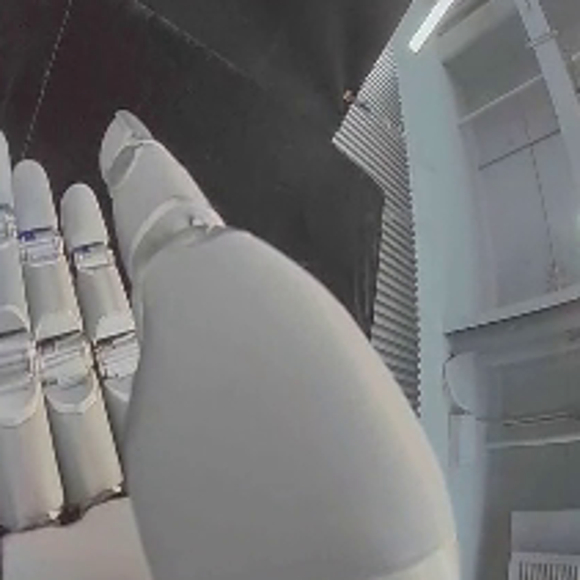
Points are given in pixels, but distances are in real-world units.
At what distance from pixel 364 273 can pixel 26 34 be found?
1.137 m

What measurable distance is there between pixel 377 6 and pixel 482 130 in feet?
6.174

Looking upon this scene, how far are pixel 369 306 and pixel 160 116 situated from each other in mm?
800

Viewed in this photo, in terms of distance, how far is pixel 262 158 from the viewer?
982 millimetres

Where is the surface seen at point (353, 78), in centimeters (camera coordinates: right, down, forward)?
(25.5, -61.3, 130.0)

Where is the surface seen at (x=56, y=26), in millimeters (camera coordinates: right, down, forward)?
(-525, -508, 668)

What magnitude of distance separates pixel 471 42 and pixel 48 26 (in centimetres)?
285.7

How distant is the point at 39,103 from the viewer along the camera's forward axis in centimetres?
62.4

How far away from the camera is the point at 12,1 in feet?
1.950

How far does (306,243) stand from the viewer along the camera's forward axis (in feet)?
3.556

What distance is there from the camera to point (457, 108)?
264.2 centimetres

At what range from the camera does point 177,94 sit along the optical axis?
0.851 metres

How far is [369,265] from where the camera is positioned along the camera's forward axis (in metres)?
1.300

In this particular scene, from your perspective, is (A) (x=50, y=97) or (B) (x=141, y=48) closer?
(A) (x=50, y=97)

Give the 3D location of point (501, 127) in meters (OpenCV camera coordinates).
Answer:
(1.582, -0.894, 2.459)

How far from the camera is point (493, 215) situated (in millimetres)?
2484

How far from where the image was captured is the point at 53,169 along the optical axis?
0.630 metres

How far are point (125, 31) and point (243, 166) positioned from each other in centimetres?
42.0

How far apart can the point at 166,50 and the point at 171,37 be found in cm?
3.7
